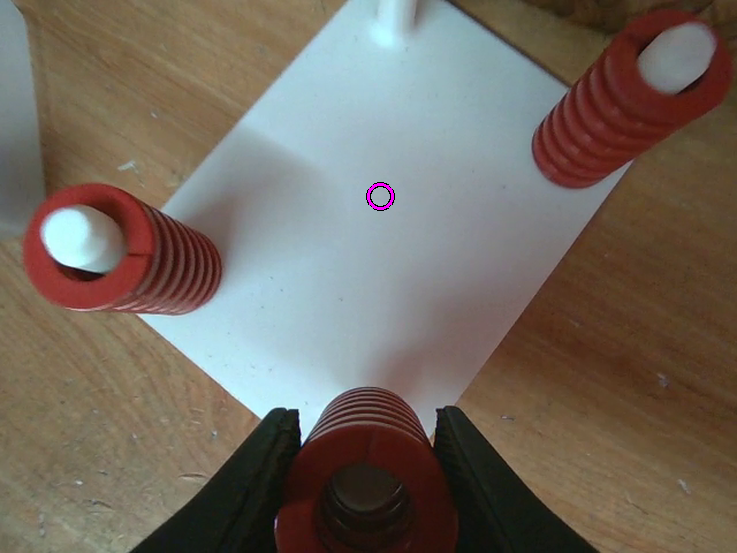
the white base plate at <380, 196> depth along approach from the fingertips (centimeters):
8
